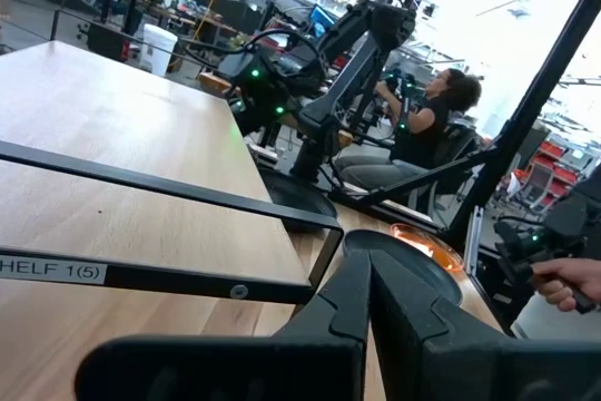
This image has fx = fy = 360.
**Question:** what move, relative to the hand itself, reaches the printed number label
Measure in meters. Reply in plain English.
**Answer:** 0.124 m to the left, 0.006 m down and 0.009 m forward in the hand's frame.

